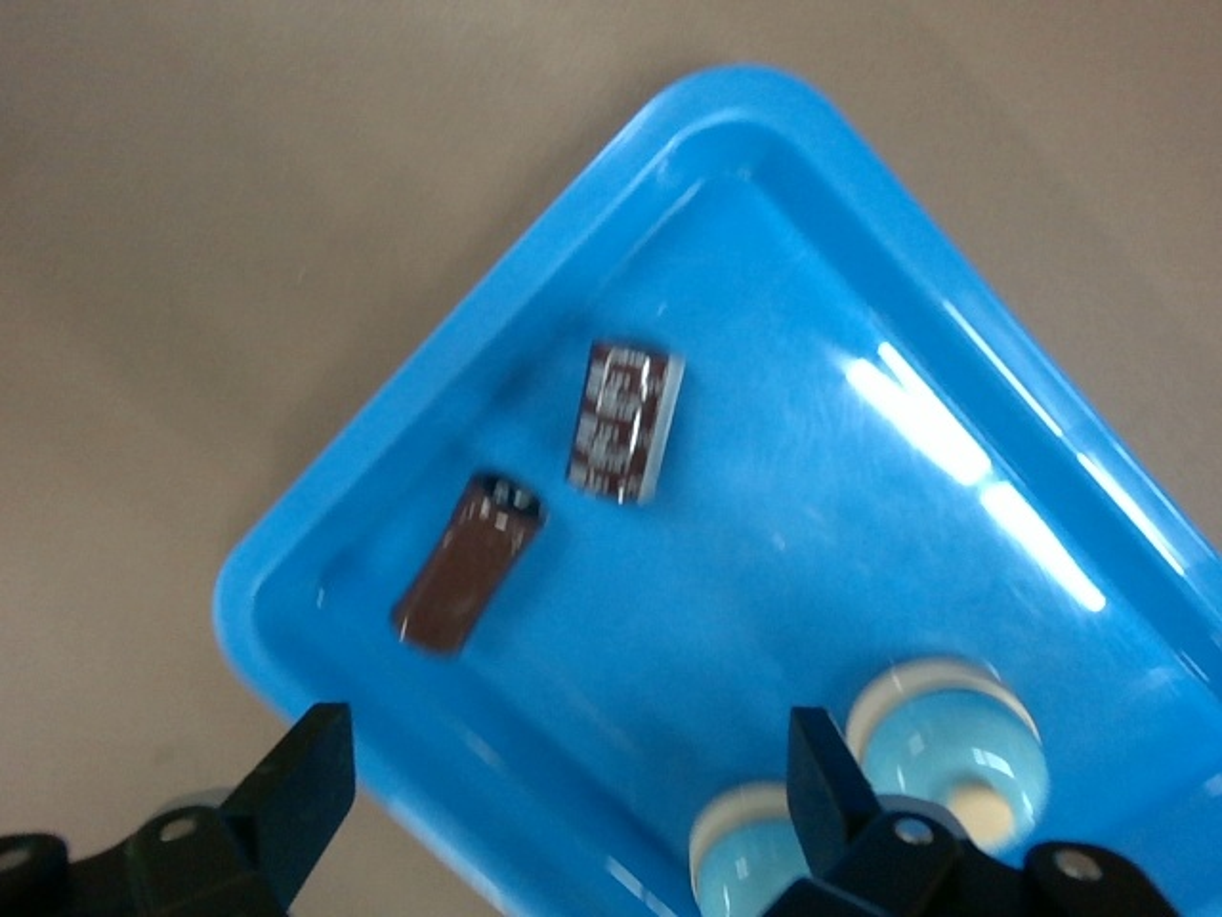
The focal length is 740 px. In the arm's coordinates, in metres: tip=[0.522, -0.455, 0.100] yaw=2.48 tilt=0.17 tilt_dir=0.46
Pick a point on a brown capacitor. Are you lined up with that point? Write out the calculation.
Brown capacitor: at (466, 564)
Going straight down, the gripper lands at: (609, 571)
Gap right in the image ~ -0.044 m
Gap up in the image ~ 0.013 m
Image right, in the arm's axes = (cos(yaw), sin(yaw)) = (cos(2.48), sin(2.48)) = (-0.789, 0.614)
Image up, in the arm's axes = (-sin(yaw), cos(yaw)) = (-0.614, -0.789)
Move = gap right * image right + gap up * image up = -0.044 * (-0.789, 0.614) + 0.013 * (-0.614, -0.789) = (0.027, -0.037) m
Target = tip + move = (0.522, -0.455) + (0.027, -0.037) = (0.549, -0.492) m
Length of the move = sqrt(0.027**2 + (-0.037)**2) = 0.046 m
Lined up (within 0.02 m)? 0.046 >= 0.02, so no
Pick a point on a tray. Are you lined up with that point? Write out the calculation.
Tray: at (862, 478)
Going straight down, the gripper lands at: (609, 571)
Gap right in the image ~ 0.086 m
Gap up in the image ~ 0.035 m
Image right, in the arm's axes = (cos(yaw), sin(yaw)) = (cos(2.48), sin(2.48)) = (-0.789, 0.614)
Image up, in the arm's axes = (-sin(yaw), cos(yaw)) = (-0.614, -0.789)
Move = gap right * image right + gap up * image up = 0.086 * (-0.789, 0.614) + 0.035 * (-0.614, -0.789) = (-0.089, 0.025) m
Target = tip + move = (0.522, -0.455) + (-0.089, 0.025) = (0.433, -0.430) m
Length of the move = sqrt((-0.089)**2 + 0.025**2) = 0.092 m
Lined up (within 0.02 m)? 0.092 >= 0.02, so no
